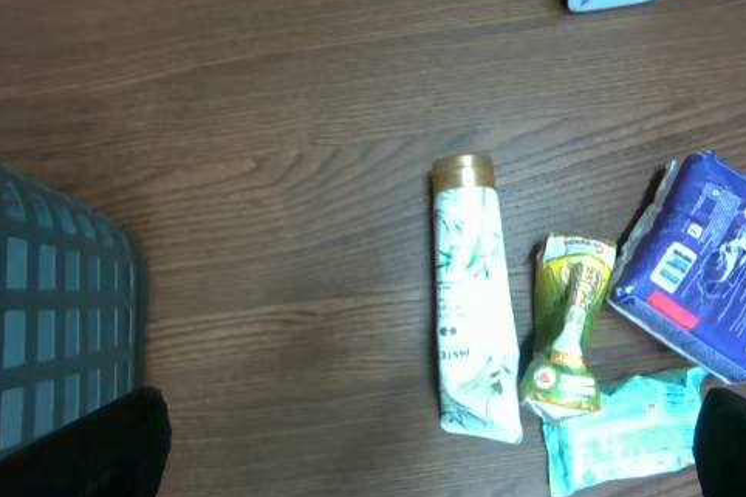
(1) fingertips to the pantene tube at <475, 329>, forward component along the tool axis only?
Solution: 22.5 cm
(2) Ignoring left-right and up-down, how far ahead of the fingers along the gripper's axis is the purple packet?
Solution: 24.2 cm
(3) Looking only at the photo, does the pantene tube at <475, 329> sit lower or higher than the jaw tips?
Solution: higher
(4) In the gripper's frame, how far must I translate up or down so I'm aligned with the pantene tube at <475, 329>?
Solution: down 14.5 cm
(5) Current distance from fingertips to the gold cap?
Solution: 29.6 cm
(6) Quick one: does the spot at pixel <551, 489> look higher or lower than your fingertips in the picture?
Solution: lower
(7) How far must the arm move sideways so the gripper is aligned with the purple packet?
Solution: right 21.7 cm
